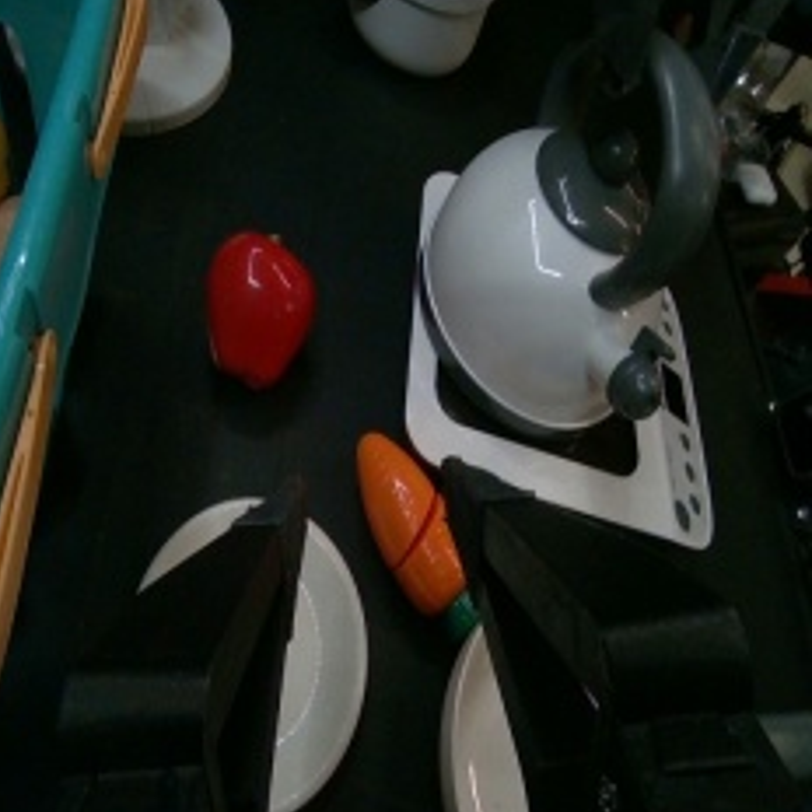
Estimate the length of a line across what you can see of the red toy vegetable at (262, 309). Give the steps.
Actual span ≈ 4.9 cm
Opposite edges: (208, 309), (313, 309)
Span in the image = 313 - 208 = 105 px
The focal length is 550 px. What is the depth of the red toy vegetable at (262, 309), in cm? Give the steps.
Distance from the camera = focal length · actual span / span in the image = 550 · 4.9 / 105 = 25.7 cm
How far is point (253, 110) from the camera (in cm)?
35.2
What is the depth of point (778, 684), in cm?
28.7
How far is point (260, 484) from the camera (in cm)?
25.9
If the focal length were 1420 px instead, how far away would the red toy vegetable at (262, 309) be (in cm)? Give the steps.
Distance from the camera = focal length · actual span / span in the image = 1420 · 4.9 / 105 = 66.3 cm
